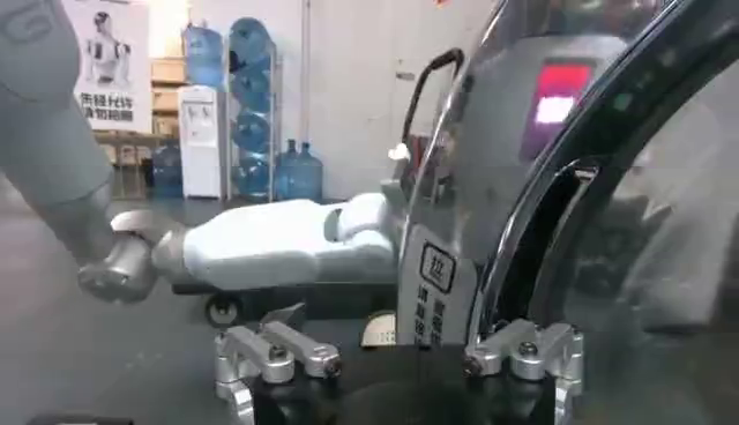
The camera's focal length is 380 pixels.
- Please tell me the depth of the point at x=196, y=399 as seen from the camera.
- The distance from the camera to the point at x=196, y=399 is 28.5 inches.
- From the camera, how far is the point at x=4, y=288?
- The distance between the lens and the point at x=4, y=288 is 43.3 inches.
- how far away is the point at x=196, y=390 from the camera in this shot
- The point at x=196, y=390 is at a depth of 29.4 inches.
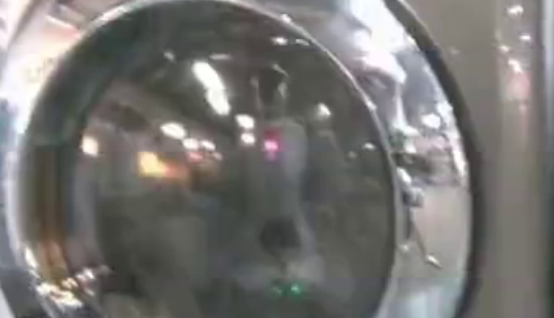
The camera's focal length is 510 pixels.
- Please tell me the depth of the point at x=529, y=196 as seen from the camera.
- The distance from the camera to the point at x=529, y=196 is 16.5 inches.
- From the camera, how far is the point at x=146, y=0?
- The distance between the lens and the point at x=146, y=0 is 23.0 inches.
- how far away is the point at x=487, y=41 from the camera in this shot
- The point at x=487, y=41 is at a depth of 17.1 inches.
